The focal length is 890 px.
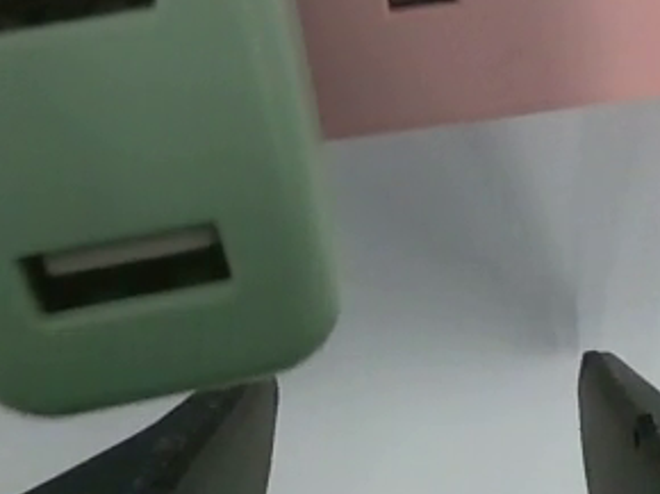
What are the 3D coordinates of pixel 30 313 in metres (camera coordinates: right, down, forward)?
(-0.019, 0.004, 0.059)

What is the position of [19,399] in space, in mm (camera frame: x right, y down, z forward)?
(-20, 10, 62)

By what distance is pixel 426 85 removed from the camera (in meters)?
0.102

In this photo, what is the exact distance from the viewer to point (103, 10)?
0.166ft

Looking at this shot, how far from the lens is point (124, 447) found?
104 mm

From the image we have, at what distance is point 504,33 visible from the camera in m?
0.098

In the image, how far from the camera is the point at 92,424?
16.4 cm

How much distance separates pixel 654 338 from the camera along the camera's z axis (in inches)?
5.94

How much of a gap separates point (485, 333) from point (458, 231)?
2.1 centimetres

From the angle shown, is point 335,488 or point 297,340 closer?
point 297,340

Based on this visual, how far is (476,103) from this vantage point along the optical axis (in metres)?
0.103

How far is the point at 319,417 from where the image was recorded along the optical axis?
0.161 meters

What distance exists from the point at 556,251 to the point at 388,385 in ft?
0.127

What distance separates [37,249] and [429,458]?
122 mm

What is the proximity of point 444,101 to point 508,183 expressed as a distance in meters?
0.038

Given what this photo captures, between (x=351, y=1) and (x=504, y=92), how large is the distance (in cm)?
2.0

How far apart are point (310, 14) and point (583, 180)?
2.30 inches

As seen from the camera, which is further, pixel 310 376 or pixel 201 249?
pixel 310 376

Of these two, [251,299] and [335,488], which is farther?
[335,488]

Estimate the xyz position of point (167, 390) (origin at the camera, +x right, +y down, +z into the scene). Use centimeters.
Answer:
(-1.1, 1.0, 6.2)

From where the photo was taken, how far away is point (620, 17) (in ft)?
0.318
